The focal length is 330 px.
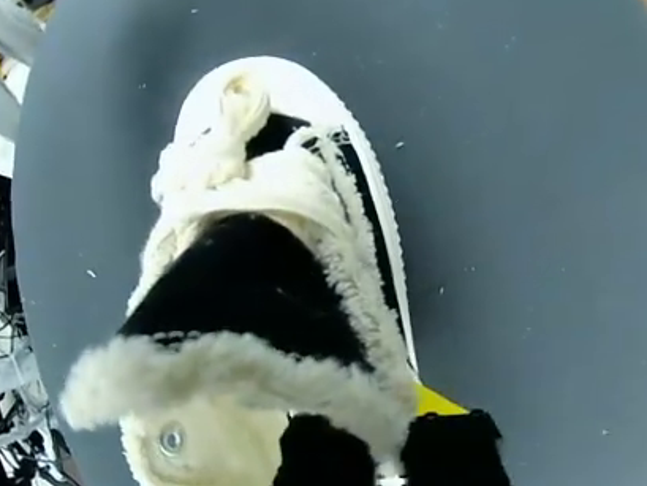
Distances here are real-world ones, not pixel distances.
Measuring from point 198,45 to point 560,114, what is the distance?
25.4cm

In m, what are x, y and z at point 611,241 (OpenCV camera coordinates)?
(0.183, -0.002, 0.155)

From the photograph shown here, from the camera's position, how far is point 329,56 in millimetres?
183

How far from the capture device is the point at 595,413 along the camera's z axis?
5.77 inches

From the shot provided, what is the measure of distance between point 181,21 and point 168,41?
0.021m

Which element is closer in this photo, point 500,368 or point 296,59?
point 500,368

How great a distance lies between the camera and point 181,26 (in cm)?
20.0

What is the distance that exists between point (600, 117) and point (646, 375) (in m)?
0.199

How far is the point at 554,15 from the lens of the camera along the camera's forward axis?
0.171 m

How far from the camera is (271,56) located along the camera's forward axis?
0.187 meters

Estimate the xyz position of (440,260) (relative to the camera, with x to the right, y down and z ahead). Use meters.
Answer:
(0.061, 0.009, 0.167)

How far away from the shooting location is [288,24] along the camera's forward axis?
0.189 metres

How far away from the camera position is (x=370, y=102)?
17.8cm

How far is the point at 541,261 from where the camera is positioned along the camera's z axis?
160 millimetres

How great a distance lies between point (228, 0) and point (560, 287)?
30.5 cm

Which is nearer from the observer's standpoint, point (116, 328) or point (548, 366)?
point (548, 366)

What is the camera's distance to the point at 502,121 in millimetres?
169

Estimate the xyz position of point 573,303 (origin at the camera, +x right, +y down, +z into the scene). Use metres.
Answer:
(0.148, 0.037, 0.156)

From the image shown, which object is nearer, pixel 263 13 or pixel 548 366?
pixel 548 366

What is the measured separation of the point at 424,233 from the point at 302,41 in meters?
0.143

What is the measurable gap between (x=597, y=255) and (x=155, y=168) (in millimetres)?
285
